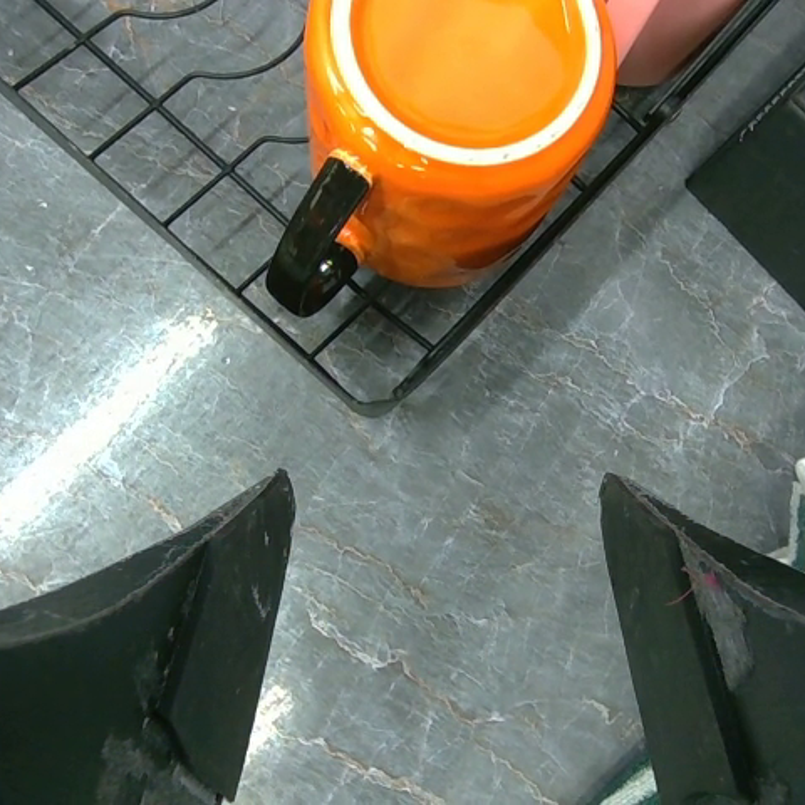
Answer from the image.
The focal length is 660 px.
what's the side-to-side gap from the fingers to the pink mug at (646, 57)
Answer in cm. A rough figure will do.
Just about 7 cm right.
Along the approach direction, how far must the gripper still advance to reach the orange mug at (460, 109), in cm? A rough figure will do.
8 cm more.
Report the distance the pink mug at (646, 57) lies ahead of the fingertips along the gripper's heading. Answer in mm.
It's 170 mm.
